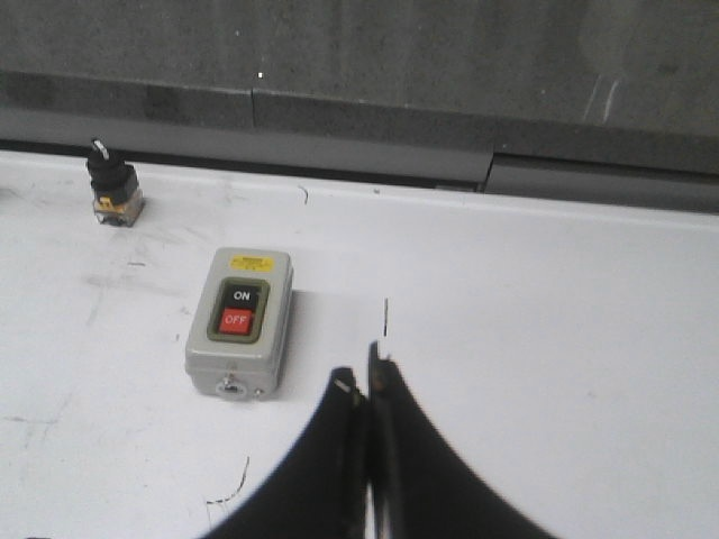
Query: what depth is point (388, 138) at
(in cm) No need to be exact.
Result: 50cm
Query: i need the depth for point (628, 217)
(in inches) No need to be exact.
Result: 21in
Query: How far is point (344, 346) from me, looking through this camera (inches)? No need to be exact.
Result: 16in
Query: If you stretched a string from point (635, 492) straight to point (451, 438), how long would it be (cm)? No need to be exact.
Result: 12cm
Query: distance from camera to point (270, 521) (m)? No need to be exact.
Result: 0.06m
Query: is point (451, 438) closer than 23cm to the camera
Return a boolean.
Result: False
